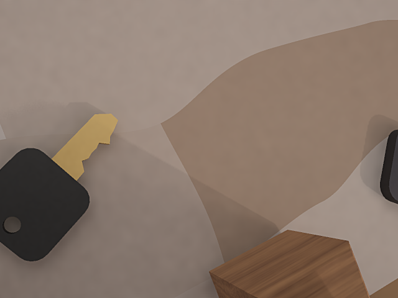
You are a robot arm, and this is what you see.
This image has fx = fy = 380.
Report the depth difference of point (387, 76) with respect to the key at (40, 192).
A. 2.4 centimeters
B. 4.8 centimeters
B.
Distance of point (158, 213) from the lens?
A. 19.4 centimeters
B. 10.2 centimeters
C. 36.7 centimeters
B.
what is distance between the key at (40, 192) and point (128, 7)
A. 1.7 centimeters
B. 5.6 centimeters
C. 2.5 centimeters
D. 3.8 centimeters
B.
Tell me the distance between the camera and point (129, 146).
A. 29.7 centimeters
B. 10.1 centimeters
C. 5.9 centimeters
D. 17.3 centimeters
B.
In this picture, how far from the camera is point (89, 146)?
A. 46.8 centimeters
B. 9.5 centimeters
C. 27.5 centimeters
D. 16.1 centimeters
B.
camera to point (35, 264) distance pls
A. 18.6 centimeters
B. 9.0 centimeters
C. 38.7 centimeters
D. 4.3 centimeters
B.
Tell me the distance between the camera and point (209, 36).
A. 21.4 centimeters
B. 77.1 centimeters
C. 40.7 centimeters
D. 11.3 centimeters
D.
How much is the distance from point (89, 146) to point (158, 213)?
A. 5.7 centimeters
B. 2.6 centimeters
C. 8.4 centimeters
D. 3.9 centimeters
B.
